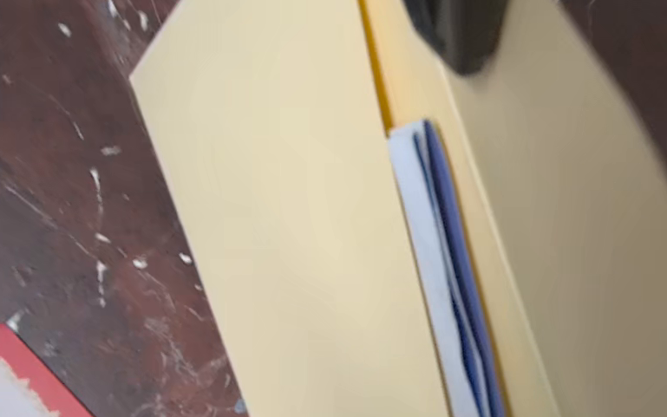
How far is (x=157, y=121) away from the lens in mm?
200

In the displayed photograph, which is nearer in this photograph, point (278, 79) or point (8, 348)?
point (278, 79)

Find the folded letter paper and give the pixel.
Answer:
(451, 304)

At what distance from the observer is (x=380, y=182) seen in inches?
3.91

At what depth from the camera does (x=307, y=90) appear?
0.382ft

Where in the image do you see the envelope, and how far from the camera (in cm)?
(297,223), 13.3 cm

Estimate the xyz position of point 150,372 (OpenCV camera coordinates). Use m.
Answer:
(-0.060, 0.052, 0.201)

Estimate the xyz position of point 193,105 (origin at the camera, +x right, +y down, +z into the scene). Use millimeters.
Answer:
(-38, -26, 170)

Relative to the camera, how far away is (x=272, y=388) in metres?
0.170

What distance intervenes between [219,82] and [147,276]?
0.082m

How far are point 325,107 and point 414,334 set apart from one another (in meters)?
0.043

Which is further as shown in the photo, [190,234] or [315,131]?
[190,234]

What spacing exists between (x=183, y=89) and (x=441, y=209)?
0.358 feet

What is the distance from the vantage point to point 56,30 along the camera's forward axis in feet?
0.712

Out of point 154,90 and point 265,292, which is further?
point 154,90

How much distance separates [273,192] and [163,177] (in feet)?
0.278

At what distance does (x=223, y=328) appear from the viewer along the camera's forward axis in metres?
0.194

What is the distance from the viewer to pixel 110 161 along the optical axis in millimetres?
211

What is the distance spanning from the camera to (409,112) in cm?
9.1
